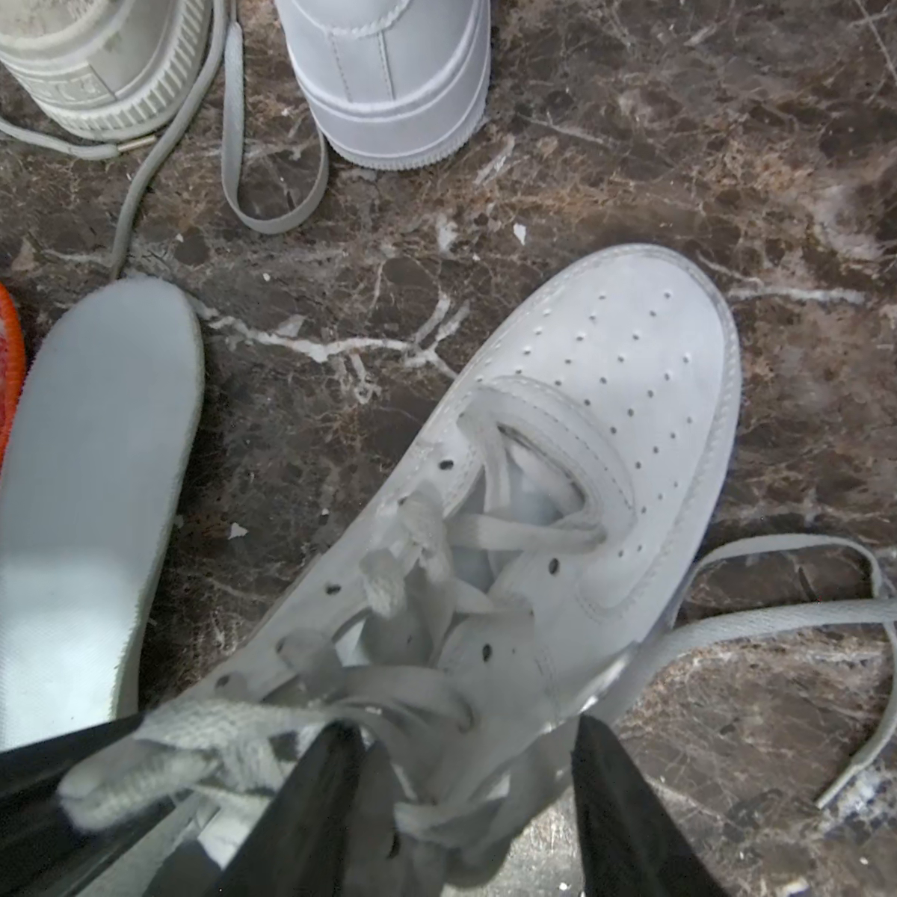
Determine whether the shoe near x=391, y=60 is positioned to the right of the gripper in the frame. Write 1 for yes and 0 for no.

0

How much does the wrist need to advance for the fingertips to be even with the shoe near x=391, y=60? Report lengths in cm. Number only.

13.3

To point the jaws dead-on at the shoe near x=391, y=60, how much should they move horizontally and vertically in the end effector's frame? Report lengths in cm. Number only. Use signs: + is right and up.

(-2.2, 12.3)

